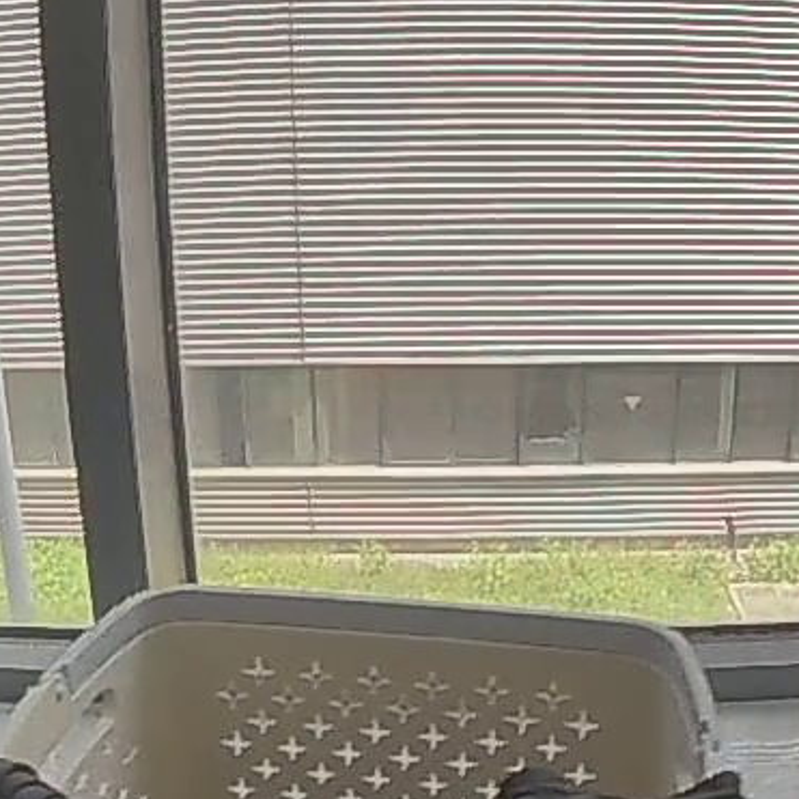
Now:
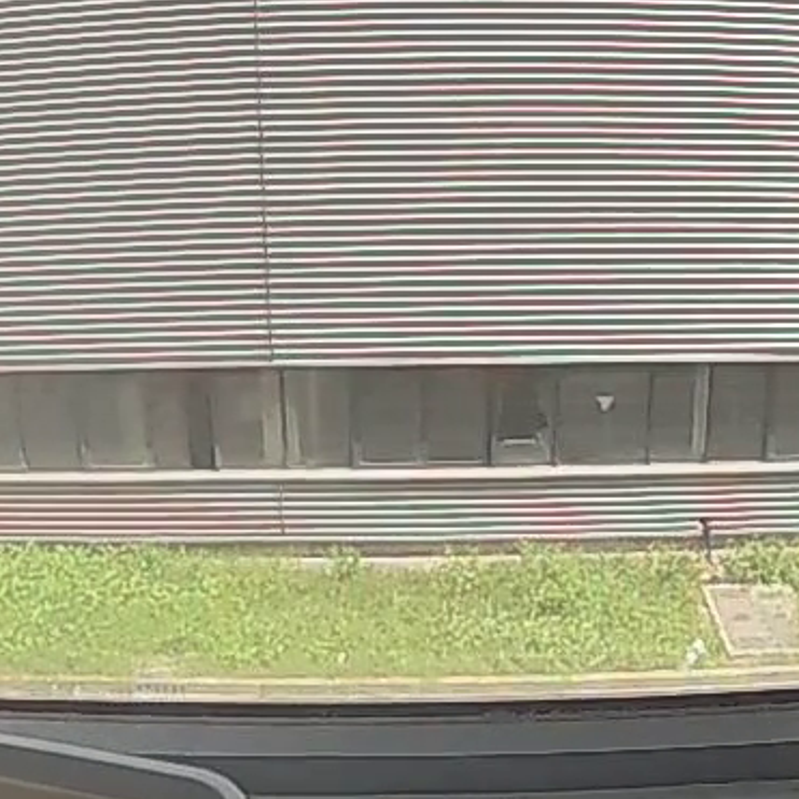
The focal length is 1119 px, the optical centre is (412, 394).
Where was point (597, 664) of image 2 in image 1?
[782, 592]
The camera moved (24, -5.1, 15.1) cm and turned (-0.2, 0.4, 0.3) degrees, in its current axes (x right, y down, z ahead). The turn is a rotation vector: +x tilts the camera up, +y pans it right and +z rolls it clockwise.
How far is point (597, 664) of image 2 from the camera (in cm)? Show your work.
In image 1: (782, 592)
Lens distortion: too large to triangulate
Depth ≈ 113.6 cm
